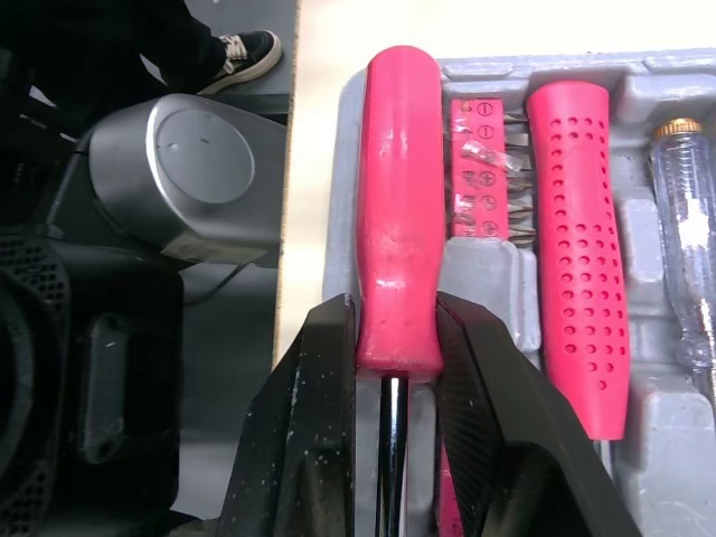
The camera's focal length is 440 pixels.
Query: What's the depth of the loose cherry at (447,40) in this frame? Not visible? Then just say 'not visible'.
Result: not visible
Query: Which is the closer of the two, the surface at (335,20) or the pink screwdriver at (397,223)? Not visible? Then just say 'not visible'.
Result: the pink screwdriver at (397,223)
